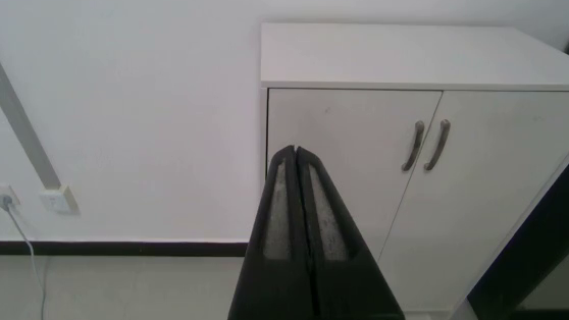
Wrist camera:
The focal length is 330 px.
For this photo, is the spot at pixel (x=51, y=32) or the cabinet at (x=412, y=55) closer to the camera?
the cabinet at (x=412, y=55)
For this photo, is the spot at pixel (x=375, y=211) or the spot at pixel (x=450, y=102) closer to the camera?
the spot at pixel (x=450, y=102)
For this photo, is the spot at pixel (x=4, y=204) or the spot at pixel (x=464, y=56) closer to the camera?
the spot at pixel (x=464, y=56)
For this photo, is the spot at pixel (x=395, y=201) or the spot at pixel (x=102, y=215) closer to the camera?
the spot at pixel (x=395, y=201)
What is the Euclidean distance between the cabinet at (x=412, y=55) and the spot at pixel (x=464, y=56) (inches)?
3.3 inches
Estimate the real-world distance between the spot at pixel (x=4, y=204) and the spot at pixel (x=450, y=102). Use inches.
44.6 inches
